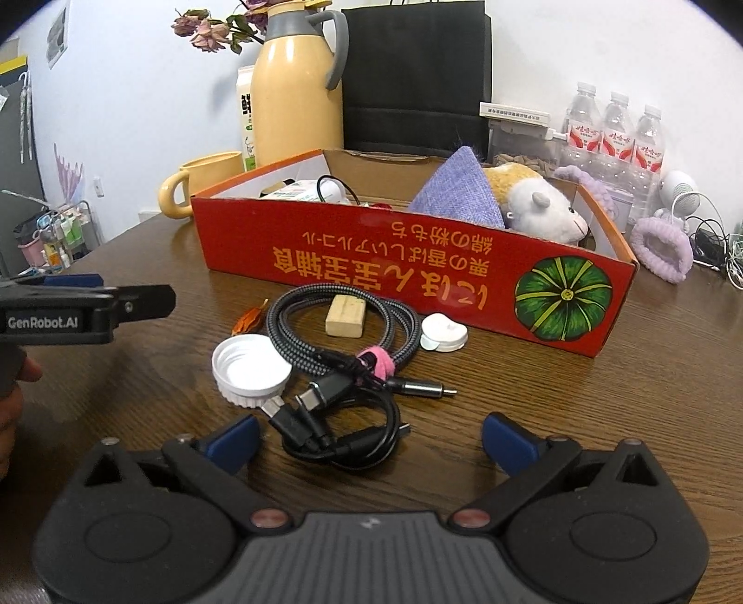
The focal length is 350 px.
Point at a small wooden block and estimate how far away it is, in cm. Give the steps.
Location: (344, 321)
Edges: (327, 314), (364, 318)
Apparent size = √((364 - 327)² + (318 - 314)²) = 37 px
Actual size ≈ 2.2 cm
Distance from the camera = focal length × actual size / apparent size = 350 × 2.2 / 37 = 20.8 cm
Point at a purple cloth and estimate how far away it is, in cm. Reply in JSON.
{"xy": [458, 192], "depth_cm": 24.2}
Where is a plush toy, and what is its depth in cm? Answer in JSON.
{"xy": [532, 206], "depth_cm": 21.4}
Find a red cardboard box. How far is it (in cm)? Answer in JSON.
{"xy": [514, 284], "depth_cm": 18.4}
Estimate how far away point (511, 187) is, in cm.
24.6
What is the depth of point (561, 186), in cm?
31.3
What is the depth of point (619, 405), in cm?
16.0
